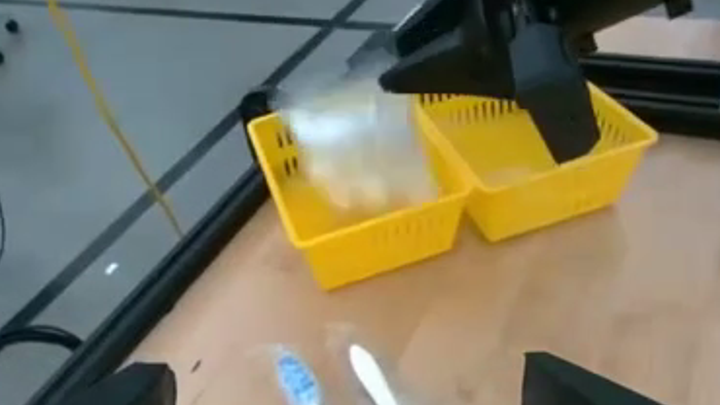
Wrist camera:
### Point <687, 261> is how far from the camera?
0.391 m from the camera.

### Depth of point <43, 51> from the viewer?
About 3.026 m from the camera.

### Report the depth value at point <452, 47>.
Approximately 0.328 m.

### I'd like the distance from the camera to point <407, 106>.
Close to 0.417 m.

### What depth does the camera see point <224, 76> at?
Approximately 2.525 m.

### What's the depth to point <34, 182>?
That's 2.127 m.

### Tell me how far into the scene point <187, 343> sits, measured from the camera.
It's roughly 0.386 m from the lens.

